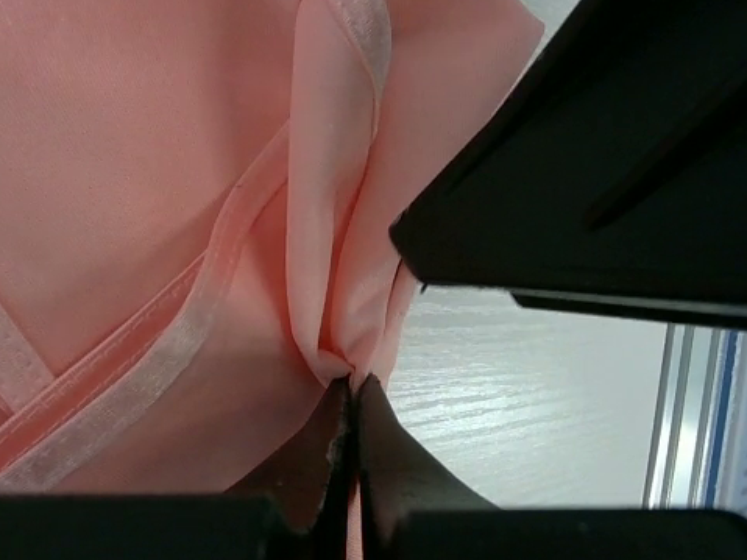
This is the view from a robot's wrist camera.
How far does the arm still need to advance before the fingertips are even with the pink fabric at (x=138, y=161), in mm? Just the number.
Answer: 18
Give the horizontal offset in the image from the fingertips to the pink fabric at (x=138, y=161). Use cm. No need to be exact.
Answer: left 4
